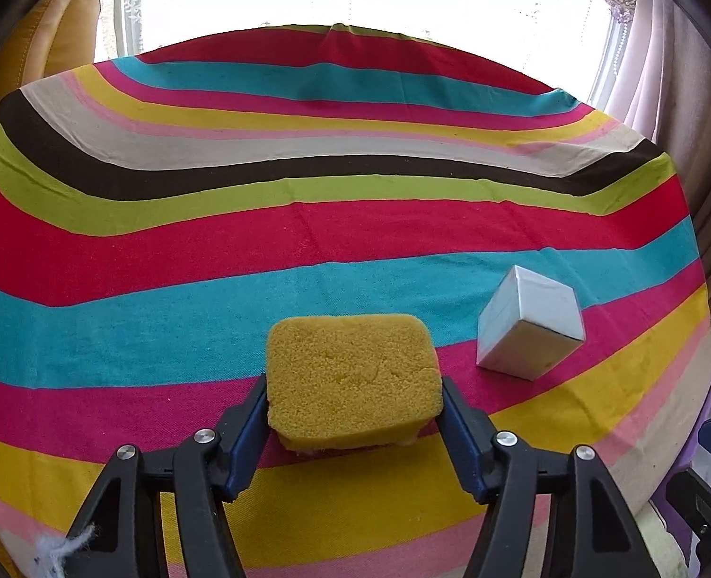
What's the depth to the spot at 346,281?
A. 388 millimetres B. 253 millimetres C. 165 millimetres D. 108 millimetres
C
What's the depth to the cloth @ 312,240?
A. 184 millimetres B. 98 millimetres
A
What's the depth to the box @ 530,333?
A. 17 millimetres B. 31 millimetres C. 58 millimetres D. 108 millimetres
D
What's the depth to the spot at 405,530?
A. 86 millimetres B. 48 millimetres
A
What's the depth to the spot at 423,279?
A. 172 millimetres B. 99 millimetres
A
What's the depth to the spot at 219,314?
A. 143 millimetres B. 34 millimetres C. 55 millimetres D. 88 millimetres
A
